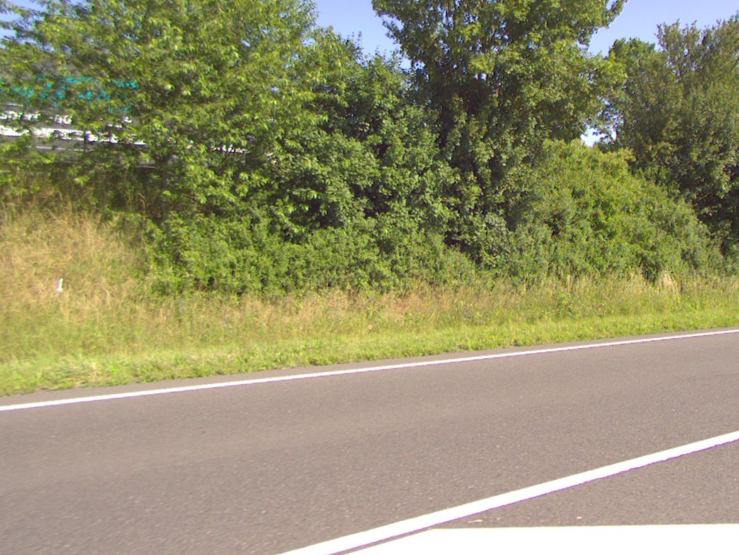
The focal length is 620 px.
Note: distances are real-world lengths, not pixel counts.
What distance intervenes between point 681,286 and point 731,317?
2733mm

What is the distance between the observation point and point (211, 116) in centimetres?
1191

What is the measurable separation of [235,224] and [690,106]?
53.3 feet

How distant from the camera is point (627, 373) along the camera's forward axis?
6917mm

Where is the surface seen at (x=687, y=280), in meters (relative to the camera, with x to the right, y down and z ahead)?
(9.34, 0.11, 17.56)

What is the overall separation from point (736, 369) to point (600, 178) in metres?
11.6

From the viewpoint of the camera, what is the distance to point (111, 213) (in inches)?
468

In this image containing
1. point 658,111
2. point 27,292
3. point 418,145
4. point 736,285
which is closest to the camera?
point 27,292

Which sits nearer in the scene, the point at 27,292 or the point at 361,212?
the point at 27,292

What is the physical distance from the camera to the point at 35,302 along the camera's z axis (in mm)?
3894

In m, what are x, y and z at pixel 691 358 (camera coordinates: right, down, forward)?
(4.19, 1.02, 7.84)

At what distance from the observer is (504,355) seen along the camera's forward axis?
8.15m

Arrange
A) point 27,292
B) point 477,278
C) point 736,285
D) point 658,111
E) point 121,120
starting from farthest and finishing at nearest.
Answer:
point 658,111, point 736,285, point 477,278, point 121,120, point 27,292

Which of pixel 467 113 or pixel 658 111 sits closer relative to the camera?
pixel 467 113

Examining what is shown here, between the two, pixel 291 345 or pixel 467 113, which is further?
pixel 467 113

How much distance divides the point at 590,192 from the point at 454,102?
5019mm

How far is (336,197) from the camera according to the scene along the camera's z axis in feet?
40.0

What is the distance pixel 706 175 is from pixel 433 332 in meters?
14.4

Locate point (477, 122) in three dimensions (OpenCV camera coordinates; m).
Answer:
(2.39, -3.27, 13.36)

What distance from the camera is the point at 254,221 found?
38.3 feet

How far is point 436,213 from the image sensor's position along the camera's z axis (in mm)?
14330

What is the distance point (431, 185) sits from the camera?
13.6 meters

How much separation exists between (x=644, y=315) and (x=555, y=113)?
495cm
